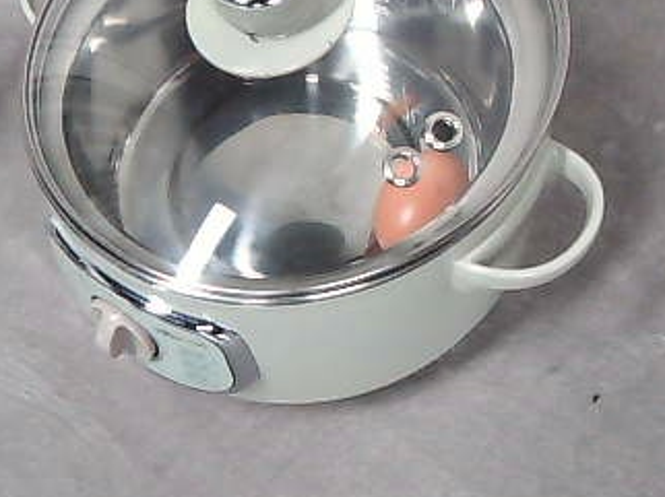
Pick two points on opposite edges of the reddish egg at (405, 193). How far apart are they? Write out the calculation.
Physical size ≈ 4.8 cm
Edge pixels: (374, 215), (458, 159)
Apparent size = √((458 − 374)² + (215 − 159)²) = 101 px
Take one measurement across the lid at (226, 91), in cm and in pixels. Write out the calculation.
Physical size ≈ 23.7 cm
Edge pixels: (25, 91), (558, 91)
Apparent size = 558 − 25 = 533 px
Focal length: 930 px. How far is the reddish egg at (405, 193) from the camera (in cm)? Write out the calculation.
Depth = focal length × physical size / apparent size = 930 × 4.8 / 101 = 44.2 cm
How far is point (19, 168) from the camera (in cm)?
58.9
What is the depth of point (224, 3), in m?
0.37
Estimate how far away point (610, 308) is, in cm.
49.3
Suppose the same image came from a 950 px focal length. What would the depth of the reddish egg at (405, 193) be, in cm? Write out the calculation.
Depth = focal length × physical size / apparent size = 950 × 4.8 / 101 = 45.1 cm
